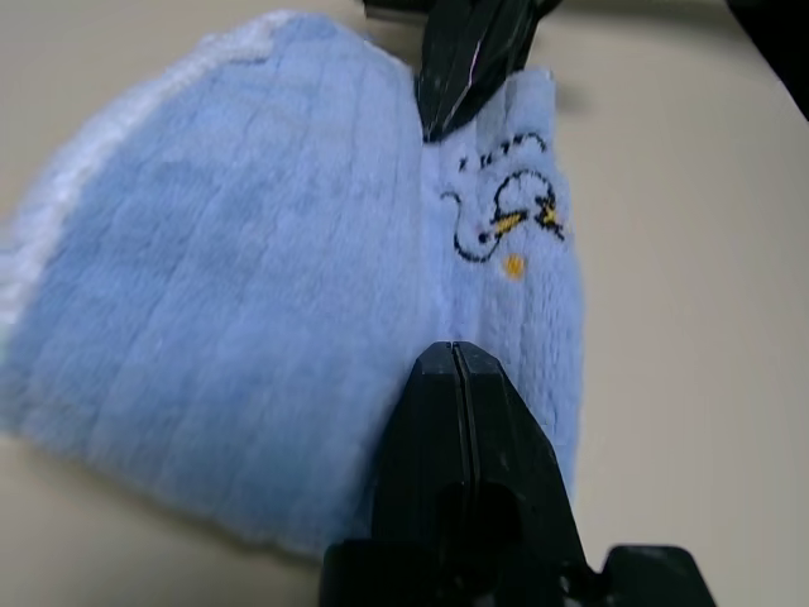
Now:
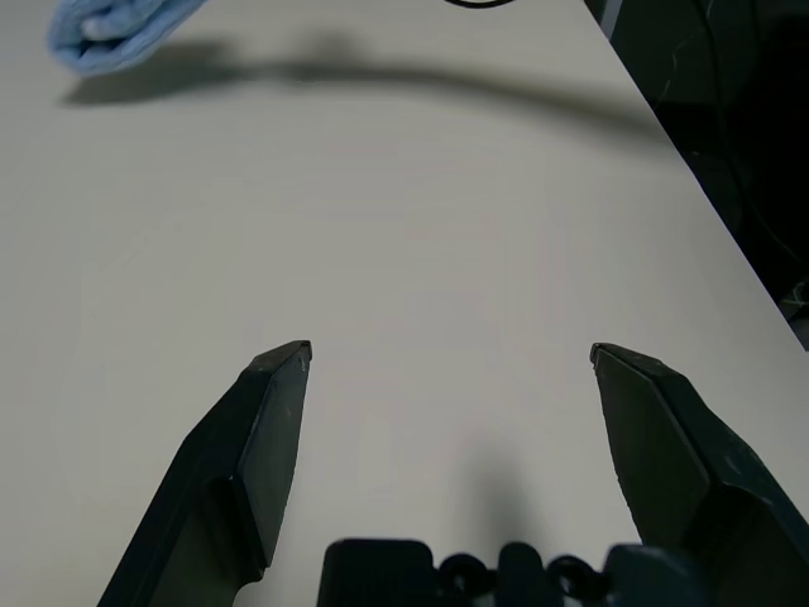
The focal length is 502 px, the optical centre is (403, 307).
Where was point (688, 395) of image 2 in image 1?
on the gripper
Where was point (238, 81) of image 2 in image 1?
out of view
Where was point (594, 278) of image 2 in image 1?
[656, 219]
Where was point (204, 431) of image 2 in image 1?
on the gripper
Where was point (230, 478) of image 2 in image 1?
on the gripper
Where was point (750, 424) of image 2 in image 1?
out of view
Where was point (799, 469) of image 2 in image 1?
out of view
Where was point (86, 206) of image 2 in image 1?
out of view
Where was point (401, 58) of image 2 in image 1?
out of view
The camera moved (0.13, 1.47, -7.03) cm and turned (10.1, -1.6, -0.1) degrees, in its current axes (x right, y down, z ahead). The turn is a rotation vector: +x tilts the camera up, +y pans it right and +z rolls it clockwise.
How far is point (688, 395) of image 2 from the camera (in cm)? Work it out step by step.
In image 1: it moves with the camera, so can't triangulate
Depth by eye ~ 9.2 cm
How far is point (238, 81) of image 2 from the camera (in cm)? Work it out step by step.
In image 1: out of view, so can't triangulate
Depth by eye ~ 42.0 cm
